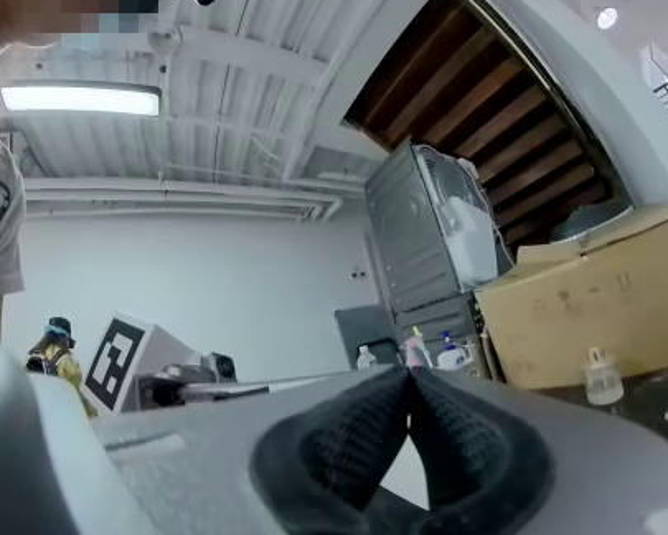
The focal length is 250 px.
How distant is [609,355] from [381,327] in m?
2.45

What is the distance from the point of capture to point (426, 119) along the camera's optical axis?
1697mm

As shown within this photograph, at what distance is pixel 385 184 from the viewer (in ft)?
4.44

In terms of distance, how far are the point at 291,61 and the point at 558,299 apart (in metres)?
1.96

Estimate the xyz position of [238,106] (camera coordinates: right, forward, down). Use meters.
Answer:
(-0.846, 1.836, -1.255)

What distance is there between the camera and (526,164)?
1615 millimetres

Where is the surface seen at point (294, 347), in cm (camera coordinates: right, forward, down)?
(-40.3, 249.9, 77.8)

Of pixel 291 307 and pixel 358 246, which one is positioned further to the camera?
pixel 358 246

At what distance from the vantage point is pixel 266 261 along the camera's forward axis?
8.906ft

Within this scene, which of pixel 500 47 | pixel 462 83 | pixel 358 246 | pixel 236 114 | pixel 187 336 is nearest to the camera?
pixel 500 47

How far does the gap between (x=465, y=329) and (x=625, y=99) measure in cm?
99.5

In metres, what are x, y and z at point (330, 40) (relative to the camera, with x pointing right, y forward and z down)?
(-0.130, 1.361, -1.533)

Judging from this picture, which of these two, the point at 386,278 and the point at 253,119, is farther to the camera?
the point at 253,119

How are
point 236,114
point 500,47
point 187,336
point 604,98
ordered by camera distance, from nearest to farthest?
1. point 604,98
2. point 500,47
3. point 236,114
4. point 187,336

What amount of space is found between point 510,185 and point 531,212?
1.323ft

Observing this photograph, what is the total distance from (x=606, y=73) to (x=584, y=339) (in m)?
0.76

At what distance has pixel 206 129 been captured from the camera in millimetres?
2009

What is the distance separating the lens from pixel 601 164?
118.2cm

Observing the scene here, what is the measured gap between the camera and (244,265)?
2617 millimetres

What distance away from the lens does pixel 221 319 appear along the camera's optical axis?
2.36 m

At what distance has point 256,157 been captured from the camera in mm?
2442

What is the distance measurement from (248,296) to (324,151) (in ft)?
5.20

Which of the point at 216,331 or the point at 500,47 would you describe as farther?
the point at 216,331
